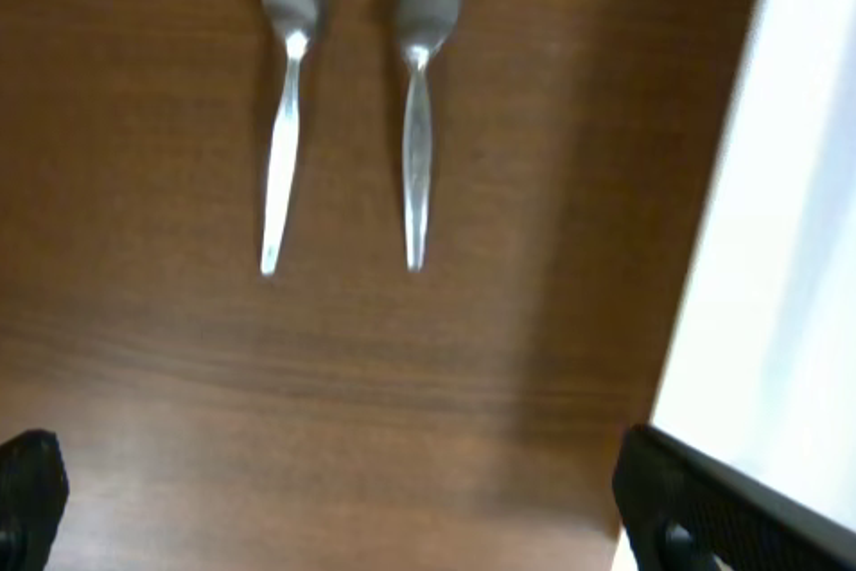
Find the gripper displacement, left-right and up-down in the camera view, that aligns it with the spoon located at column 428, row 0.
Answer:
Right by 1.3 inches / up by 2.4 inches.
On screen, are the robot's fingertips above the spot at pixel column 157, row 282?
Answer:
No.
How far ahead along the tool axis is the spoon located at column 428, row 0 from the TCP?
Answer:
7.2 inches.
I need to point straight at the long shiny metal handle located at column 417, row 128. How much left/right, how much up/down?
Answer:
Right by 1.2 inches / up by 0.4 inches.
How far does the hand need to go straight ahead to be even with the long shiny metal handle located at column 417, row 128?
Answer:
6.8 inches.
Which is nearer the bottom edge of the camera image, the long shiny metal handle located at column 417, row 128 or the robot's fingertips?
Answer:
The robot's fingertips.
